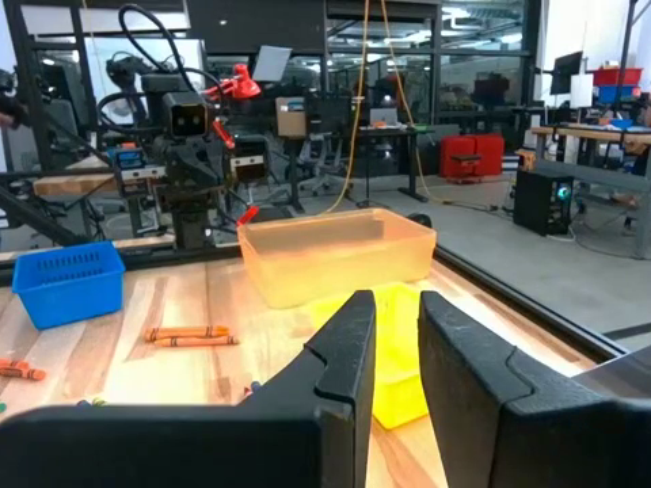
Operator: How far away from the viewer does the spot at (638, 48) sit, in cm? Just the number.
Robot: 360.4
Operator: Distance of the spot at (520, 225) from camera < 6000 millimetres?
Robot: Yes
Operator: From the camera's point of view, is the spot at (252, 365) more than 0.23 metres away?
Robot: Yes
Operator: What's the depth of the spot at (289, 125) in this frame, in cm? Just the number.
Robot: 434.2
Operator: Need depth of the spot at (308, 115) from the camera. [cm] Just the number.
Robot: 433.3
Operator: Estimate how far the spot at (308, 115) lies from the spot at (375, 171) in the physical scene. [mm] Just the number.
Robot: 1318
